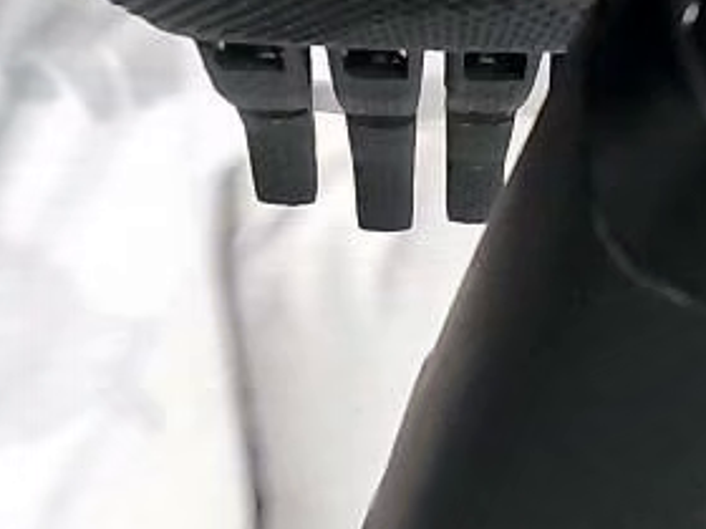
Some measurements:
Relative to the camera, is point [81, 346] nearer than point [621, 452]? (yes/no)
no

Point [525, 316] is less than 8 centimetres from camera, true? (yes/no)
yes

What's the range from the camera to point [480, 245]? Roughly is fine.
approximately 7 centimetres

